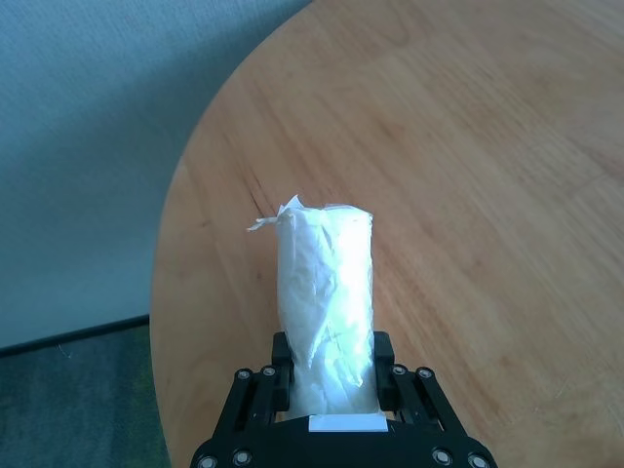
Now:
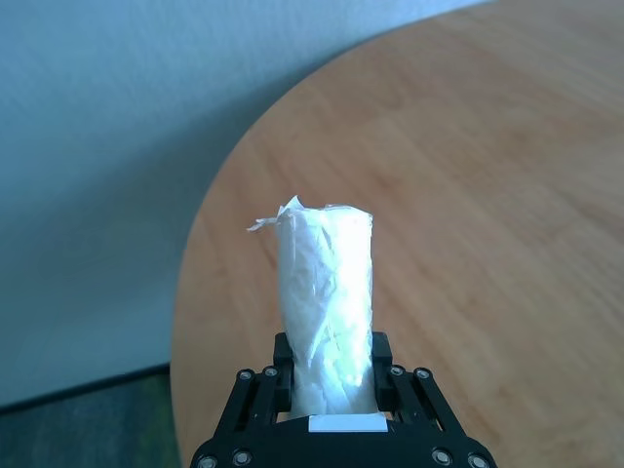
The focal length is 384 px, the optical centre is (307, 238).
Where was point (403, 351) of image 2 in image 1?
[400, 315]
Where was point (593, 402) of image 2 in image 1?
[600, 373]
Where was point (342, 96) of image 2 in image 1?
[344, 29]
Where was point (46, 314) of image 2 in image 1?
[30, 262]
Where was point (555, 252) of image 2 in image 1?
[571, 212]
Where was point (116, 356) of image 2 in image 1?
[106, 304]
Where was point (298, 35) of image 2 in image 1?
out of view
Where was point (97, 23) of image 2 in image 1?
out of view
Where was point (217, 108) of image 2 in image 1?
[204, 42]
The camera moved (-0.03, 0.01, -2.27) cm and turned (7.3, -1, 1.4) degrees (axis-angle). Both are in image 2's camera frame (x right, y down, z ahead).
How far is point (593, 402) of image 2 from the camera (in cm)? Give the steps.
Same point in image 1: (600, 373)
Lens distortion: small
Corrected for the turn = (600, 373) rotated by (-7.3, 1, -1.4) degrees = (631, 425)
Shift in x = 631 - 593 = 38 px
Pixels from centre = 631 - 307 = 324 px
Depth = (focal length * move right - pixels from centre * move ahead) / shift = (384 * (-0.03) - 324 * (-2.27)) / 38 = (-11.52 - (-735.48)) / 38 = 723.96 / 38 = 19.1 cm
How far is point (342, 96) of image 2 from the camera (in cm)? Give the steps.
Same point in image 1: (344, 29)
Lens distortion: small
Corrected for the turn = (344, 29) rotated by (-7.3, 1, -1.4) degrees = (344, 87)
Shift in y = 87 - 96 = -9 px, too small to triangulate
Estimated depth ~ 36.2 cm
